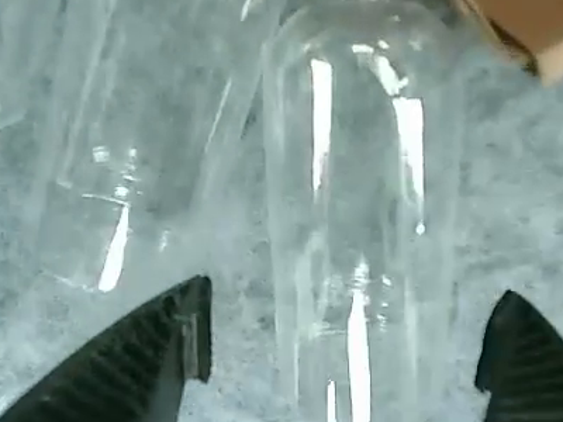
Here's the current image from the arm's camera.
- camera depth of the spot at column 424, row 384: 19.7cm.
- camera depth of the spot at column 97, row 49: 15.3cm.
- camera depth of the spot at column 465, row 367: 19.4cm.
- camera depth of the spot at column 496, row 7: 13.0cm.
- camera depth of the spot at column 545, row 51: 11.1cm.
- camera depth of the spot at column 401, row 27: 15.0cm.
